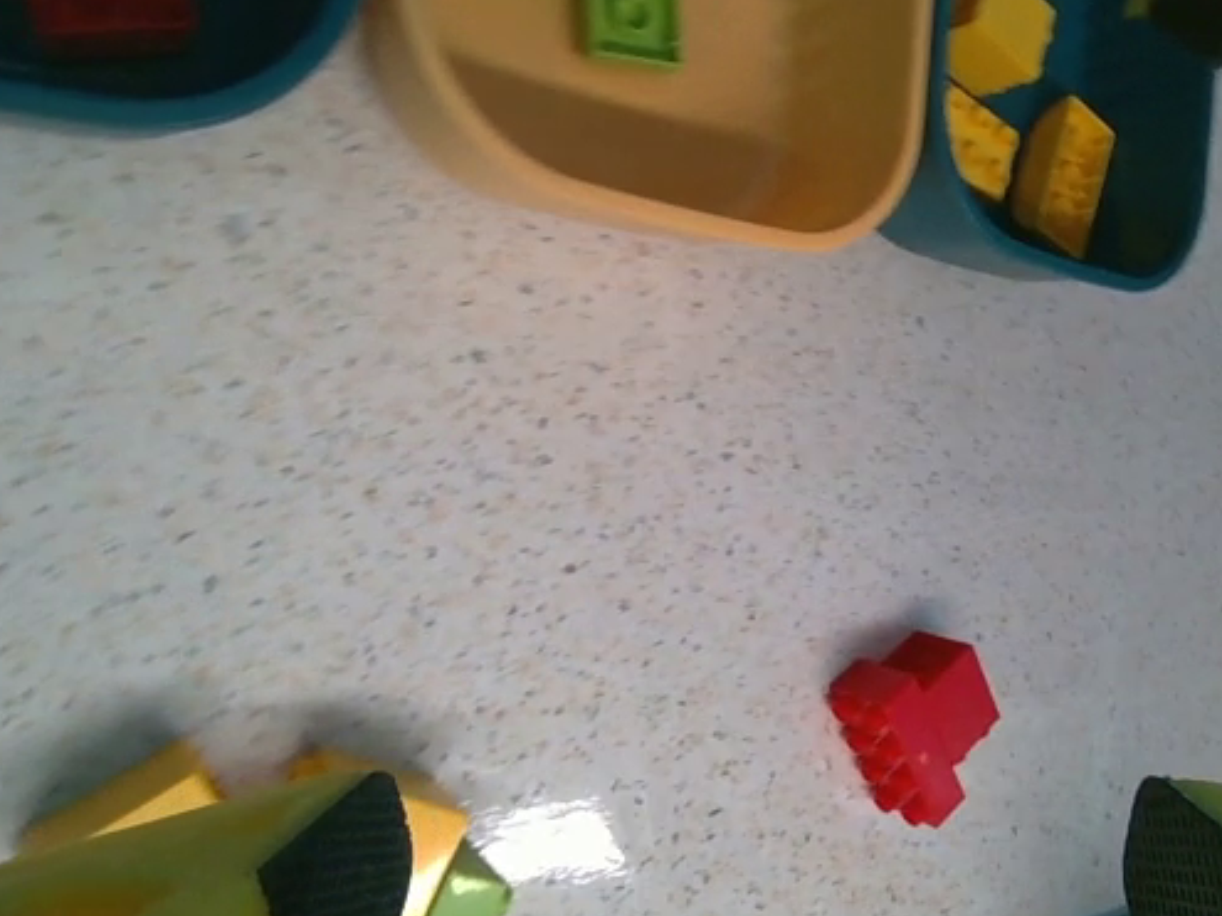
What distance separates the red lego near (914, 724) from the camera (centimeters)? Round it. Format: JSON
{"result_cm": 37}
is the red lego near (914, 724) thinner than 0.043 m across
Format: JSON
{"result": false}
